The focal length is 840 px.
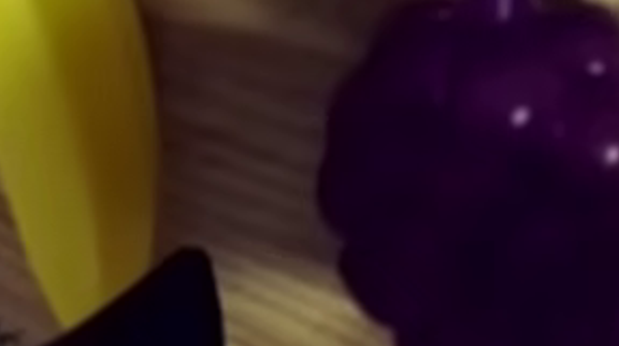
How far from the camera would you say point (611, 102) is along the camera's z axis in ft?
0.395

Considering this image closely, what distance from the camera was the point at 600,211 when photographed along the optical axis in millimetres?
125

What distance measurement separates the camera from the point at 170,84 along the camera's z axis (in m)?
0.183

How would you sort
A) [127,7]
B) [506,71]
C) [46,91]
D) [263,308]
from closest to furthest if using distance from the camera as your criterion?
1. [506,71]
2. [46,91]
3. [127,7]
4. [263,308]

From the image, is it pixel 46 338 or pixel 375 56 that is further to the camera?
pixel 46 338

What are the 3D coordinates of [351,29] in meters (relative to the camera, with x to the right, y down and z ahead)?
(0.009, -0.030, 0.171)

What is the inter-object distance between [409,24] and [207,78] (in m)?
0.060

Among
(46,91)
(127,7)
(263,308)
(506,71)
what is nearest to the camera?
(506,71)

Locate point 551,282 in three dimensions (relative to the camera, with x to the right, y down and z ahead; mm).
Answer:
(39, 18, 132)

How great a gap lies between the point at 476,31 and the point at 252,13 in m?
0.060

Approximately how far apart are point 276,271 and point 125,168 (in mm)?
51

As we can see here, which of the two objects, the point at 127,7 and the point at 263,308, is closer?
the point at 127,7

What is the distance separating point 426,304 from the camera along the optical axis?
140 millimetres

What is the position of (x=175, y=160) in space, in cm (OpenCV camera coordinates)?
(-3.1, -0.3, 19.2)

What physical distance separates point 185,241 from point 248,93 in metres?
0.042

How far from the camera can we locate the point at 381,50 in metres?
0.138

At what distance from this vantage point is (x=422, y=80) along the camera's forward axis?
0.130 metres

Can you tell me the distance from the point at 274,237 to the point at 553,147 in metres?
0.088

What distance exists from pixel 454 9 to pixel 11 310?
0.147 m

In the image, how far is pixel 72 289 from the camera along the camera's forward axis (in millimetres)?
173

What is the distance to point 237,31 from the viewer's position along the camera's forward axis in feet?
0.575

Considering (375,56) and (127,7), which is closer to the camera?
(375,56)

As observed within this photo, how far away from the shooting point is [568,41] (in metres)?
0.124
